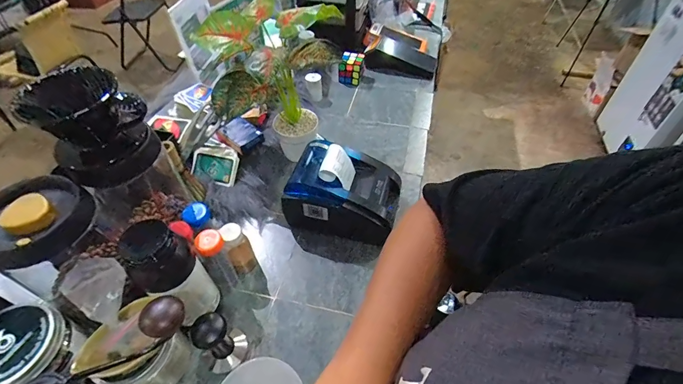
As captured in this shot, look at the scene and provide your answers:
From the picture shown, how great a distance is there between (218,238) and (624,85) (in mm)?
2350

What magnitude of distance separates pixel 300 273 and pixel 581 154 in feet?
7.241

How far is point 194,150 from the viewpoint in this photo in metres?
0.649

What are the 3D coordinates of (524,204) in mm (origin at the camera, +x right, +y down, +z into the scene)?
(147, 10, 276)

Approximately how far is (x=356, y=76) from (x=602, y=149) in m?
1.905

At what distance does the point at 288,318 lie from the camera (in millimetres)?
490

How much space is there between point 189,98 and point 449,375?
0.708 m

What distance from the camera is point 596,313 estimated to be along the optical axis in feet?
0.601

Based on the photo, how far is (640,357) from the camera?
6.26 inches

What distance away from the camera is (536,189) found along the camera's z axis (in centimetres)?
27.3

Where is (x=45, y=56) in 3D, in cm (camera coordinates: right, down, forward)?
(-157.2, -72.1, 182.4)

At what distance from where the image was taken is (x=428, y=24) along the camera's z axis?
106.9 cm

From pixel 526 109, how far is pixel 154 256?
244.9 cm

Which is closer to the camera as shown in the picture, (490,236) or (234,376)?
(490,236)

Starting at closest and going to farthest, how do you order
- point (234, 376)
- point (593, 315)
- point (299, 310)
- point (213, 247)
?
point (593, 315)
point (234, 376)
point (213, 247)
point (299, 310)

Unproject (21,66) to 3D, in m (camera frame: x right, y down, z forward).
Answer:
(-1.815, -0.714, 1.948)

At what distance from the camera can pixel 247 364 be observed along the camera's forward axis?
0.342 m

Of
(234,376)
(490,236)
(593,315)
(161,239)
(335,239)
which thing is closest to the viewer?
(593,315)

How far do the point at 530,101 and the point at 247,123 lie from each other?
224.3 centimetres

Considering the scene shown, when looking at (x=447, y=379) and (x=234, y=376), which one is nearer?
(x=447, y=379)

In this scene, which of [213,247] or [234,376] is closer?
[234,376]

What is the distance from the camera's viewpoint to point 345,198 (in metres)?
0.519

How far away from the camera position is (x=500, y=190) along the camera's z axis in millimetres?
296
